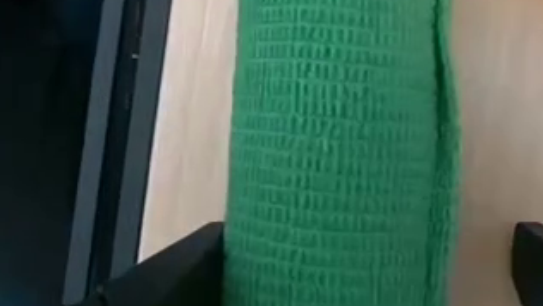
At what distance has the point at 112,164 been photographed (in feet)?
0.465

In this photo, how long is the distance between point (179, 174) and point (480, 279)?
7.1cm

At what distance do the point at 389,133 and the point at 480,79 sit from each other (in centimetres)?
3.4

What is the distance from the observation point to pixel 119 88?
0.141 metres

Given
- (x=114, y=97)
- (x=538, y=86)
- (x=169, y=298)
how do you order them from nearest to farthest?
(x=169, y=298) → (x=538, y=86) → (x=114, y=97)

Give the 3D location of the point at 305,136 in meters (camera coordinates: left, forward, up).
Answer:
(-0.005, 0.088, 0.003)

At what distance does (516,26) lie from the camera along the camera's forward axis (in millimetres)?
107

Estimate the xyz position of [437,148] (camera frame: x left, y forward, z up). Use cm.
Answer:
(-2.9, 9.5, 0.1)

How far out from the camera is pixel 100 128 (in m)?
0.143

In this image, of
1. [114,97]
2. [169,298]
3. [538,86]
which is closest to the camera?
[169,298]

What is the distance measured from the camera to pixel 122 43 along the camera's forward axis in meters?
0.140

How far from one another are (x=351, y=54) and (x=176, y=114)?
5.9 centimetres

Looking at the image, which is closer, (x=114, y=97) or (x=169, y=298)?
(x=169, y=298)

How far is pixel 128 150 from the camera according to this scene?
0.456ft

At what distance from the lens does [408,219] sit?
0.292 feet

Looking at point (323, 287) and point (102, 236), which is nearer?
point (323, 287)

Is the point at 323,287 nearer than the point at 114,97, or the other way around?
the point at 323,287

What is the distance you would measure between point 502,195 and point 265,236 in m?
0.050

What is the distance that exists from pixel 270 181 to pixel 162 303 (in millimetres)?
26

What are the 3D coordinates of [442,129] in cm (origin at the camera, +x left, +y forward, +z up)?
(-3.0, 9.5, 0.4)

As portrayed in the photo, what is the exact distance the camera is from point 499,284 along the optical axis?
107 mm

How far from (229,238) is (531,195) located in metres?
0.059

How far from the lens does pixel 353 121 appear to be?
87mm
